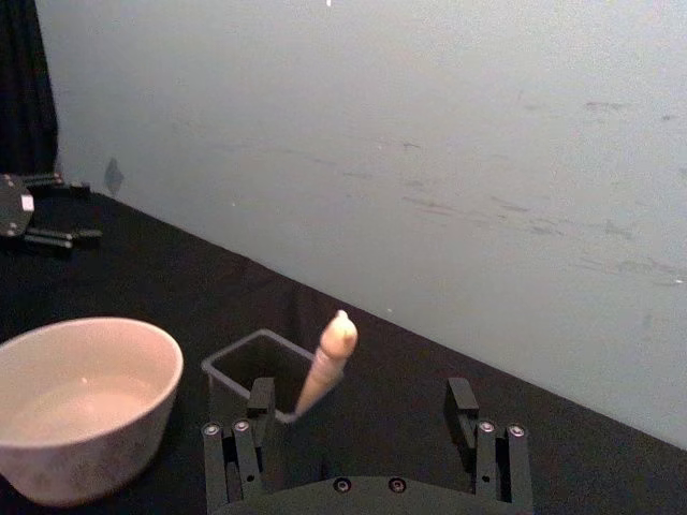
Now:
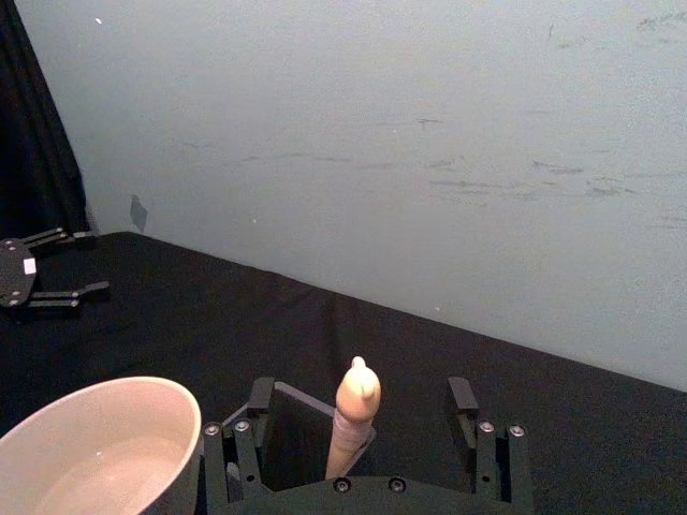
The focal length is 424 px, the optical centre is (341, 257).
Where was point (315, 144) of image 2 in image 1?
[306, 145]
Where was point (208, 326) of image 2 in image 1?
[178, 293]
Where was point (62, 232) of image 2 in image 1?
[58, 178]
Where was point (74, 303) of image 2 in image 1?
[68, 244]
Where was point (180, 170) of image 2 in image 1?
[168, 143]
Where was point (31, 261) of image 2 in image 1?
[29, 199]
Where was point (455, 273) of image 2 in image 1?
[410, 280]
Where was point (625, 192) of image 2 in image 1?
[556, 233]
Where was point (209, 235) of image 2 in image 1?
[185, 211]
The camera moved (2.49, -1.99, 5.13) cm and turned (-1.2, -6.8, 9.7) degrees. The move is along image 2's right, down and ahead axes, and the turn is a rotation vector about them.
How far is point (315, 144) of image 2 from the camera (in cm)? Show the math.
Same point in image 1: (306, 145)
Lens distortion: small
Corrected for the turn = (306, 145) rotated by (1.2, 6.8, -9.7) degrees = (337, 139)
Disparity in x = 337 - 315 = 22 px
Pixels from centre = 337 - 341 = -4 px
Depth = (focal length * move right - pixels from centre * move ahead) / disparity = (424 * 2.49 - (-4) * 5.13) / 22 = (1055.76 - (-20.52)) / 22 = 1076.28 / 22 = 48.9 cm
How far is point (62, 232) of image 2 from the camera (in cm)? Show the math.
Same point in image 1: (58, 178)
Lens distortion: small
Corrected for the turn = (58, 178) rotated by (1.2, 6.8, -9.7) degrees = (116, 216)
Disparity in x = 116 - 62 = 54 px
Pixels from centre = 116 - 341 = -225 px
Depth = (focal length * move right - pixels from centre * move ahead) / disparity = (424 * 2.49 - (-225) * 5.13) / 54 = (1055.76 - (-1154.25)) / 54 = 2210.01 / 54 = 40.9 cm
